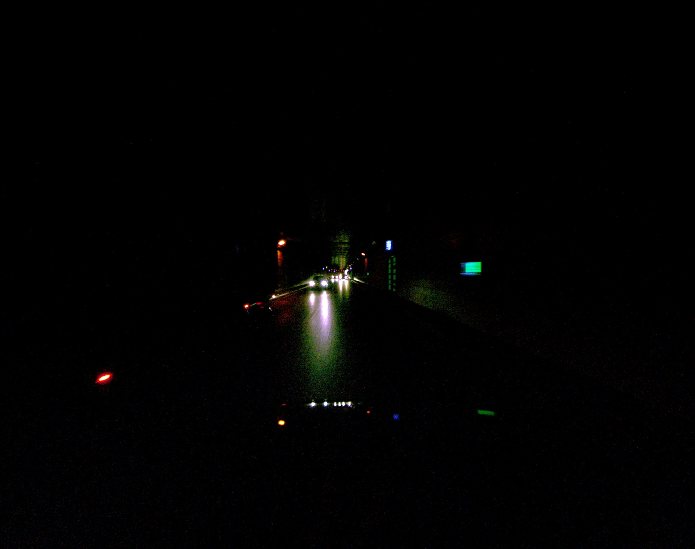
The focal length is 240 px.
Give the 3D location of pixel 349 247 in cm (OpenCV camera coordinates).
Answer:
(8, -329, 2664)

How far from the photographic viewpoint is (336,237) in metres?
19.8

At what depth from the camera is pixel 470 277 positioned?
559cm

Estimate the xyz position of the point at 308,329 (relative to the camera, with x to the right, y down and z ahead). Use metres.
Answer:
(-1.23, 1.62, 7.50)

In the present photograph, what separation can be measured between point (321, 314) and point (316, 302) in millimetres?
4407

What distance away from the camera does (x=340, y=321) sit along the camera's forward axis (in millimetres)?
8764

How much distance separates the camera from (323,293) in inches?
829

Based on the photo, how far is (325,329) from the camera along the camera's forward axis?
7.51 meters

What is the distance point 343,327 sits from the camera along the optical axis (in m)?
7.72

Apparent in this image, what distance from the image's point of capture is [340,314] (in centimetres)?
1003

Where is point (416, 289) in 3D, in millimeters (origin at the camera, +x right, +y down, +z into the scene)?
(2756, 496, 10037)

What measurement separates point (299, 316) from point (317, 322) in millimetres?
1590

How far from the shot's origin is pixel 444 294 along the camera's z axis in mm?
7083

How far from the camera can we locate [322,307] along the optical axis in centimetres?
1219
